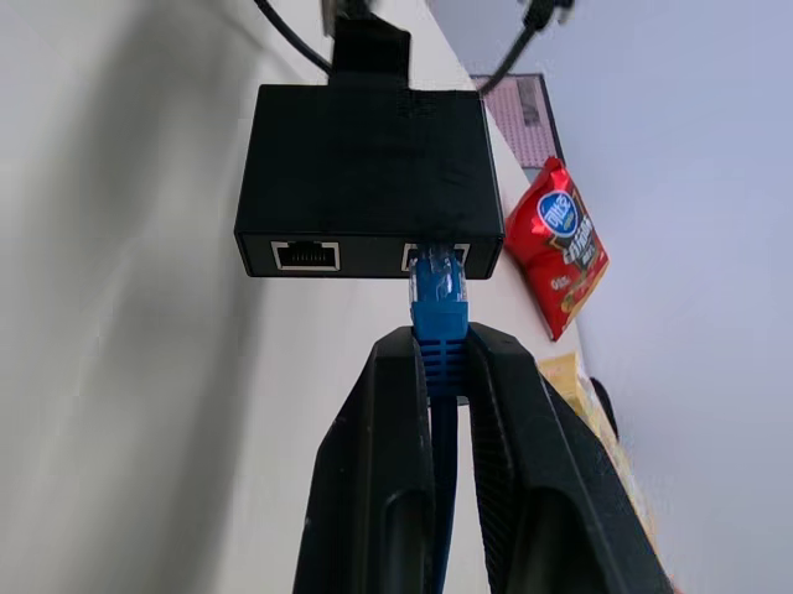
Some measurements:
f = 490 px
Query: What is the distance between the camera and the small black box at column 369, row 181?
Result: Approx. 11.6 cm.
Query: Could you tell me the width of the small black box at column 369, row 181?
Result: Approx. 6.1 cm.
